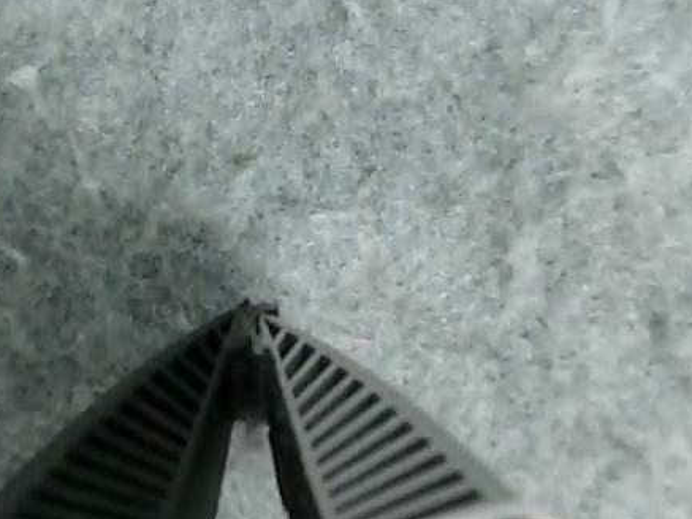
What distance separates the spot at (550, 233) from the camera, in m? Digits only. 0.134
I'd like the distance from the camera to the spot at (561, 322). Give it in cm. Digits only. 13.4
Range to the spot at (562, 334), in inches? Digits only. 5.3
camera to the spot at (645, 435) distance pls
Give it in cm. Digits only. 13.5
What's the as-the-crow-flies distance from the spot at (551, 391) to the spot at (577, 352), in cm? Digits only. 0.8
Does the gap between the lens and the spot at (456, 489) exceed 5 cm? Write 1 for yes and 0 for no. 1
